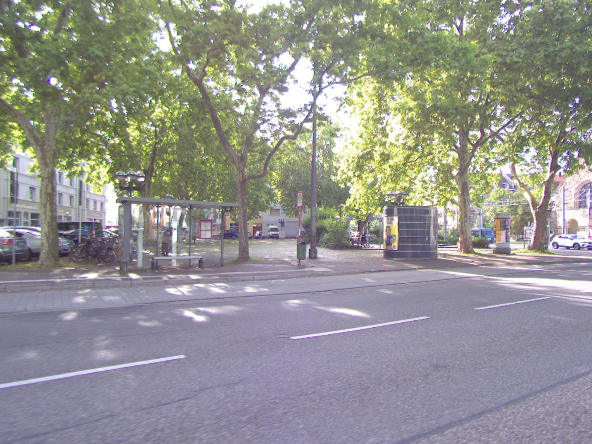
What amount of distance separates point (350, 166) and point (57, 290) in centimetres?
1934

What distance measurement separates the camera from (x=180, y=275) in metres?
12.0

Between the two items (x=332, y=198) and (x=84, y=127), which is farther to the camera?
(x=332, y=198)

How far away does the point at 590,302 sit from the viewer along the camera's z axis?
8.07 metres

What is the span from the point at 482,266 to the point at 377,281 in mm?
7624

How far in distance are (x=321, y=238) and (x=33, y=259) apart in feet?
68.5

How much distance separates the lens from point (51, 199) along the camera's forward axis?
47.1 feet

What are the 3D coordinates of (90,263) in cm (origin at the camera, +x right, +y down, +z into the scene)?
(-813, 156, 1490)

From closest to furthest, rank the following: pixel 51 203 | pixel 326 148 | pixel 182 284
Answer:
pixel 182 284 < pixel 51 203 < pixel 326 148

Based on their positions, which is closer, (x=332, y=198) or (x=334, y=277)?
(x=334, y=277)

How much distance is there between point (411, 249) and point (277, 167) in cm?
5508

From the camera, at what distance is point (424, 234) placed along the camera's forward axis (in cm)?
2052

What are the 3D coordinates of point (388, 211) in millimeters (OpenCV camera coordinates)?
(4931, -537, 20427)

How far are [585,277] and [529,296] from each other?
5.50 metres

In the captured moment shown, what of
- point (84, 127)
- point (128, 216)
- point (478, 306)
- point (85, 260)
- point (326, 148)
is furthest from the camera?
point (326, 148)

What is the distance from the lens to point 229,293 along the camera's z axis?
31.6 feet

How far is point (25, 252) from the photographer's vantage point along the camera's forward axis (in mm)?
17005

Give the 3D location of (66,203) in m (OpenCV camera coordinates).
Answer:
(-35.11, -2.70, 57.71)

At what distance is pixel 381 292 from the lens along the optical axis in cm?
975

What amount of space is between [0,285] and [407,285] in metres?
10.9

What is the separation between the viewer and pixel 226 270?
13.3 m

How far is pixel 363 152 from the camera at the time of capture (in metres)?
24.7
